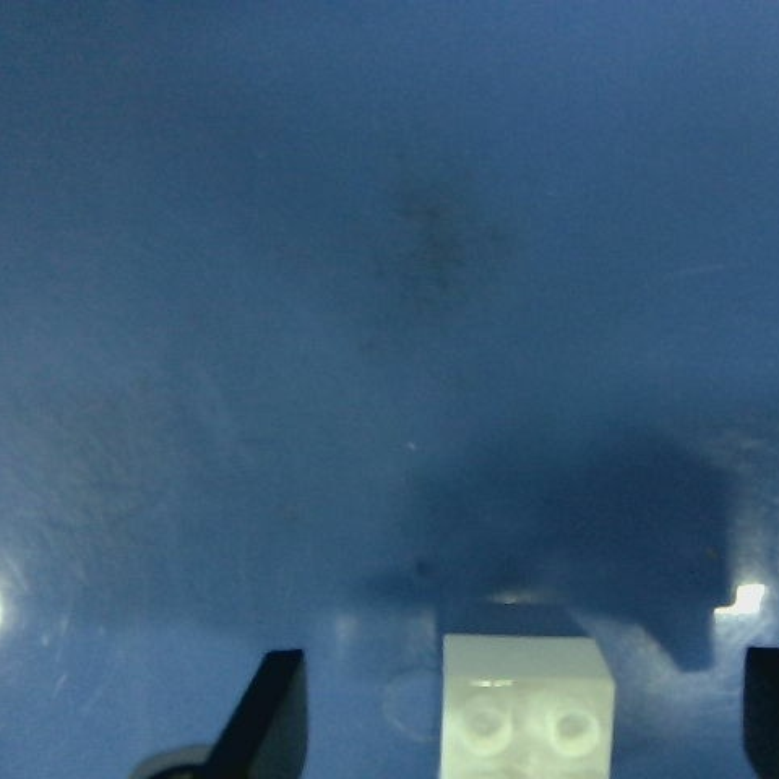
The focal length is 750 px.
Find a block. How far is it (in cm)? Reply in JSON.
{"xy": [528, 698], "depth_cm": 16.1}
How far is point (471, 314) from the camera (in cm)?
17.3
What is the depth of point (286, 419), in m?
0.175
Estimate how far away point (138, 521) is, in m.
0.177
